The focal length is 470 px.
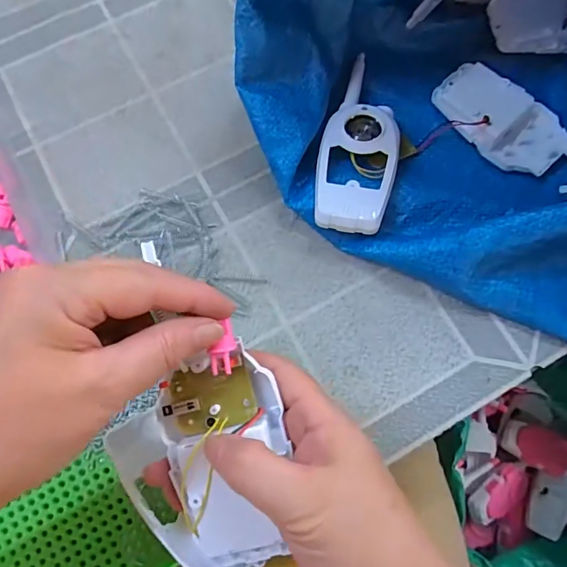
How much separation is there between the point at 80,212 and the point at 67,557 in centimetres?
24.5

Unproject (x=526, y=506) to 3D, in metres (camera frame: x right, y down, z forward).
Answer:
(0.384, 0.353, 0.737)

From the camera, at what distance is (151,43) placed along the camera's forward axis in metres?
0.420

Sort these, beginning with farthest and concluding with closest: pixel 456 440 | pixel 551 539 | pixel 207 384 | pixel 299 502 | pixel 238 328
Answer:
pixel 551 539 > pixel 456 440 > pixel 238 328 > pixel 207 384 > pixel 299 502

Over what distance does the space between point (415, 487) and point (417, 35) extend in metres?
0.430

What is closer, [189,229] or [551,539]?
[189,229]

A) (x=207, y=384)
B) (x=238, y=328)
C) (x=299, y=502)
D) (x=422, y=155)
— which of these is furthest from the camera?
(x=422, y=155)

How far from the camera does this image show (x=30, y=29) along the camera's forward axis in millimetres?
428

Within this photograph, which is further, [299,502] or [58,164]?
[58,164]

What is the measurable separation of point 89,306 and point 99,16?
1.223 ft

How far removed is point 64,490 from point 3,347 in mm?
184

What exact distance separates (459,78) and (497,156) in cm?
7.2

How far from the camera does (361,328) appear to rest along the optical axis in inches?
13.61

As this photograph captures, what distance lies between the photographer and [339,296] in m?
0.353

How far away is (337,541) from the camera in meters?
0.190

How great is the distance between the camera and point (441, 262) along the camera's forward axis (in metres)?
0.330

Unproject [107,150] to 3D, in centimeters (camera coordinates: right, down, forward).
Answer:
(-14.8, -11.1, 39.0)

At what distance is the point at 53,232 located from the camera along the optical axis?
0.367 m

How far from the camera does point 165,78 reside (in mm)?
411

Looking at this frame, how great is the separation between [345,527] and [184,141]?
0.319 m

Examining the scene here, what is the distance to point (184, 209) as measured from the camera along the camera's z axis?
0.371m

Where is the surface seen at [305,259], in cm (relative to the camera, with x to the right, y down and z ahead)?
(1.7, -1.9, 36.2)

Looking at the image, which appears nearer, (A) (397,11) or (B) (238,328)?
(B) (238,328)
